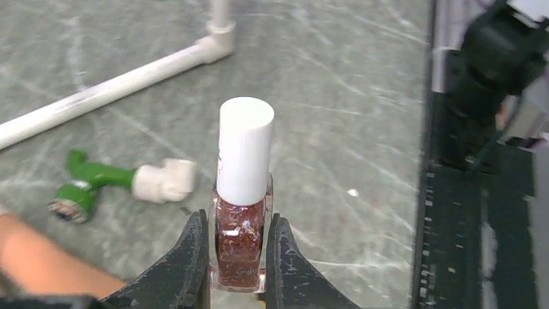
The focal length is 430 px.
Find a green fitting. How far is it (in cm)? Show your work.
Location: (72, 204)
Edge pixels: (80, 222), (101, 164)
Apparent span = √((101 − 80)² + (222 − 164)²) = 62 px
True span ≈ 6.6 cm
Distance from the camera = focal length × true span / apparent span = 430 × 6.6 / 62 = 45.8 cm
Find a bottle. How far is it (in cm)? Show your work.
Location: (240, 207)
Edge pixels: (214, 192), (271, 197)
Apparent span = √((271 − 214)² + (197 − 192)²) = 57 px
True span ≈ 1.8 cm
Distance from the camera = focal length × true span / apparent span = 430 × 1.8 / 57 = 13.6 cm
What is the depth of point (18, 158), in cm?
49.0
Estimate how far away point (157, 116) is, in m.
0.531
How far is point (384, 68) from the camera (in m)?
0.593
